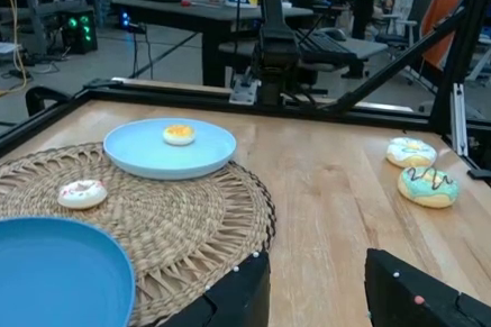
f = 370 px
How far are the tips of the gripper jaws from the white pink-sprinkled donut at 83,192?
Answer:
36.9 centimeters
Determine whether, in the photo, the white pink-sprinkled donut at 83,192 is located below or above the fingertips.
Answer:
above
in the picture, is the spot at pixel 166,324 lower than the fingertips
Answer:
yes
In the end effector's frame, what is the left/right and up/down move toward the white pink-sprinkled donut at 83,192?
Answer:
22.8 centimeters left, 7.8 centimeters down
